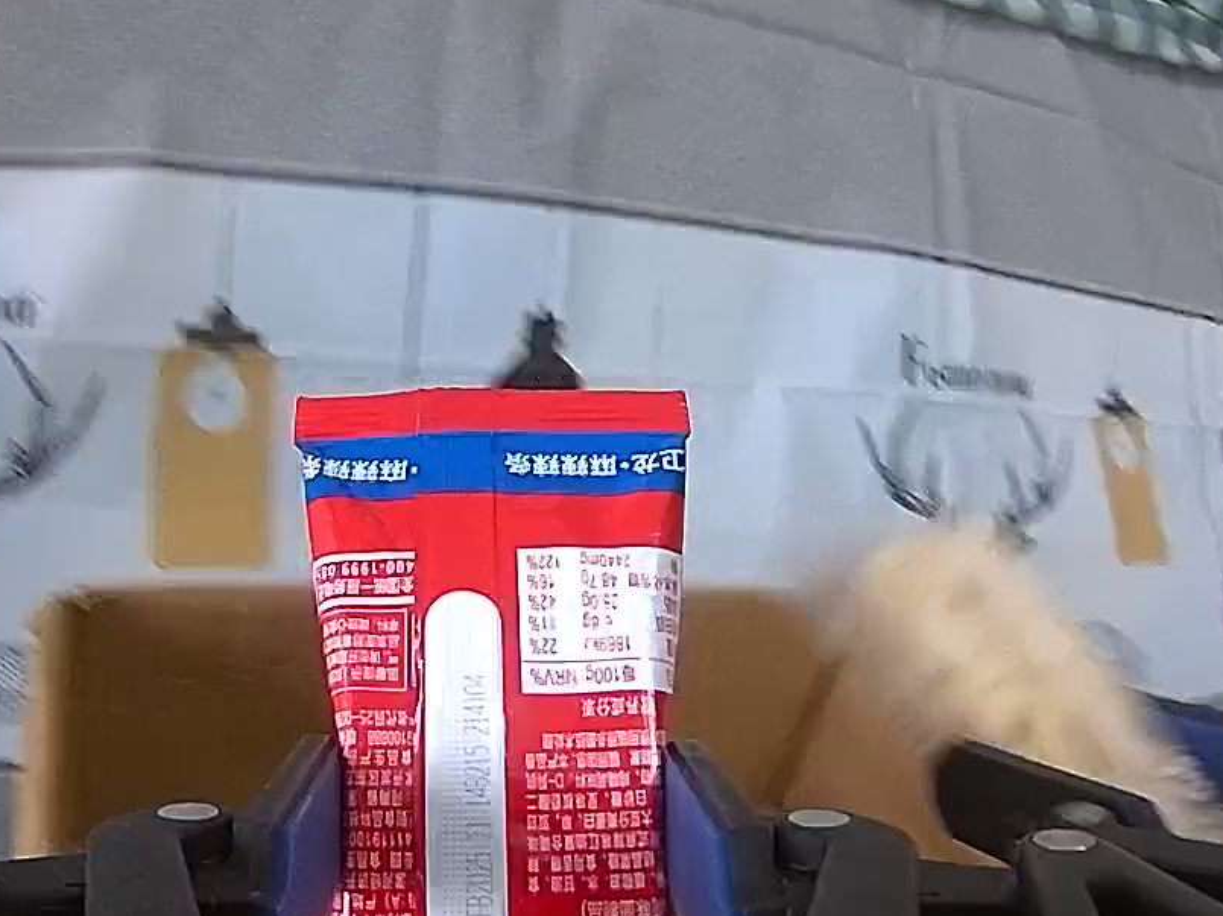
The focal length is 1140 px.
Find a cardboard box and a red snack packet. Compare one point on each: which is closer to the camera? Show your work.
Cardboard box: at (163, 694), depth ≈ 31.6 cm
Red snack packet: at (492, 536), depth ≈ 15.7 cm
Depths: 15.7 < 31.6
Answer: red snack packet
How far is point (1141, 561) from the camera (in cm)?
69.9
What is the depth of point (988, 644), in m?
0.201
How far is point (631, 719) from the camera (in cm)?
14.7
